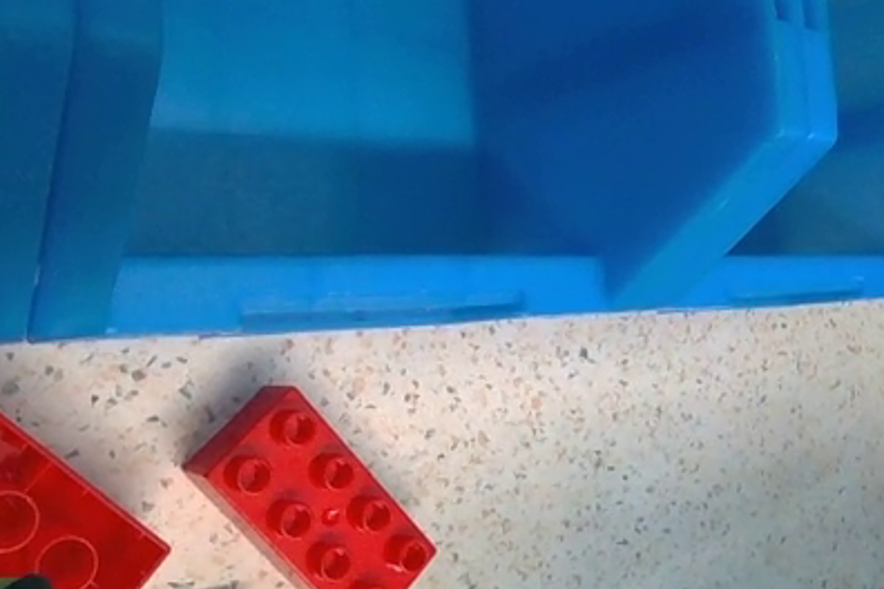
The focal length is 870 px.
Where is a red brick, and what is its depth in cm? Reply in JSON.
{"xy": [313, 512], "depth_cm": 22.1}
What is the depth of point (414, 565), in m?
0.236
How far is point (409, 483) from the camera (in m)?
0.259
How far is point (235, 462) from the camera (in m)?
0.209
